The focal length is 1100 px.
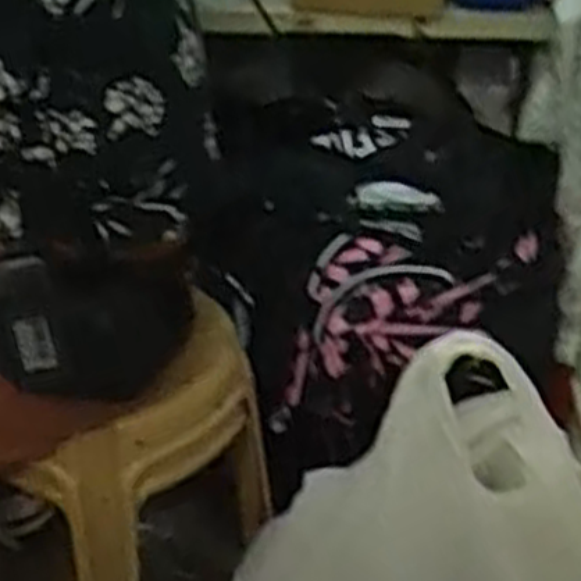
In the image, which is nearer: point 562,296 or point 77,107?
point 77,107

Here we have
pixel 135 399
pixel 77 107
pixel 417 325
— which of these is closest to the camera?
pixel 77 107

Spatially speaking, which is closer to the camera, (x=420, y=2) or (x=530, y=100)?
(x=420, y=2)

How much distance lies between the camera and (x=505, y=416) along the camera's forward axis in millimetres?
1095

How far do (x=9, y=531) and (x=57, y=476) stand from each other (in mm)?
463

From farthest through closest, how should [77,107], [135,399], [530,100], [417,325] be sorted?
[530,100] > [417,325] > [135,399] > [77,107]

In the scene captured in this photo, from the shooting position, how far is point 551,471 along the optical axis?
3.636 ft

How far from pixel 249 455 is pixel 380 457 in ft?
1.29

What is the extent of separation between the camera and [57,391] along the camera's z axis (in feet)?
3.59

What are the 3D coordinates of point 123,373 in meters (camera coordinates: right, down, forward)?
(-0.165, 0.082, 1.096)

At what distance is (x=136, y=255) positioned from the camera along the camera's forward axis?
1.07 m

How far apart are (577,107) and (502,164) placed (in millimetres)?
128

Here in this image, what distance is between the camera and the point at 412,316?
4.612 ft

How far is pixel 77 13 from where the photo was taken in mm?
936

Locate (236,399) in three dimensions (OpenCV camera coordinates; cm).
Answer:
(-6.3, 12.8, 129.1)

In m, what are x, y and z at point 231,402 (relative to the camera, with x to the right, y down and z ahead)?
(-0.068, 0.130, 1.280)

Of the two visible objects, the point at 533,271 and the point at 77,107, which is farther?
the point at 533,271

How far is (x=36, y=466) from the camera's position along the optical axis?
119.5 centimetres

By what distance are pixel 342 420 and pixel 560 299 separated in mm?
336

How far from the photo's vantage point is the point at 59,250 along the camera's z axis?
1.05m

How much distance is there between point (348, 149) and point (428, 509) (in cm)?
57.2

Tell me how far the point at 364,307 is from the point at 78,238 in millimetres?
453

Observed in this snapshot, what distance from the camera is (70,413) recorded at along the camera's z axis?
1.13m
